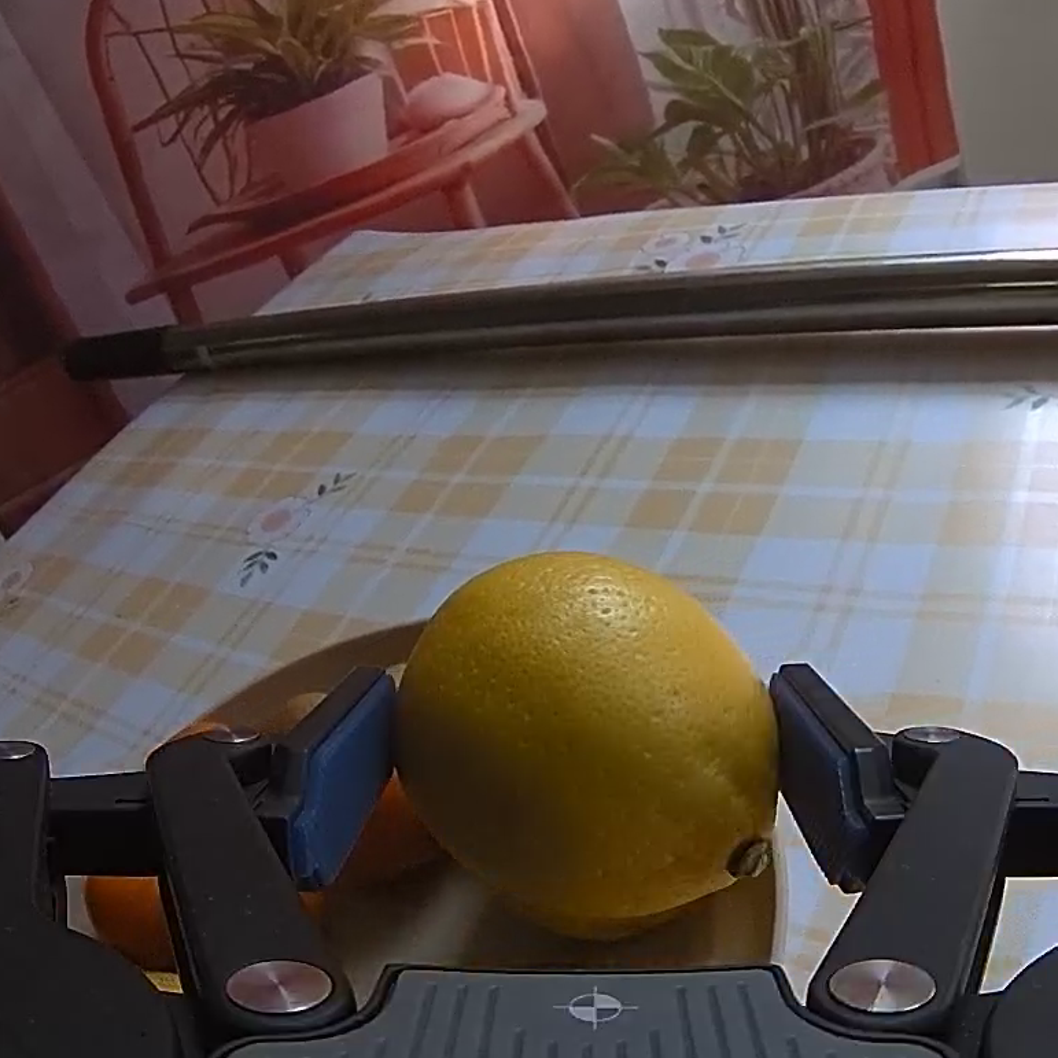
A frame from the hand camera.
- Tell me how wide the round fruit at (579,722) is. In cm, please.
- 4.7 cm.
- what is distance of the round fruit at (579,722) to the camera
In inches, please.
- 4.6 in.
